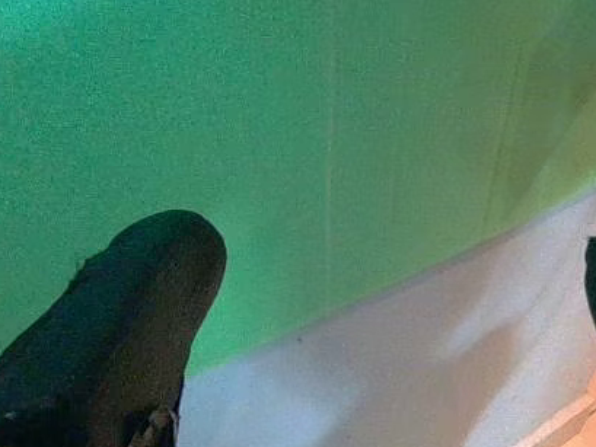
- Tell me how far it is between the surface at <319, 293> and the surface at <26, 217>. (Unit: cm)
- Around 16.9 cm, point to point.
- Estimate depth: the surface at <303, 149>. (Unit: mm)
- Roughly 272 mm.
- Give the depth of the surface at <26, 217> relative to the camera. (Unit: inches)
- Somewhere near 8.9 in.
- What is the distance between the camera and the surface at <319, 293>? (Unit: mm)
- I'd say 346 mm.
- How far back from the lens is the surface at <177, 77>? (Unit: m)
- Approximately 0.221 m.
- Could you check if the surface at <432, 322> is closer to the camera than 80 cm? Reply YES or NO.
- YES
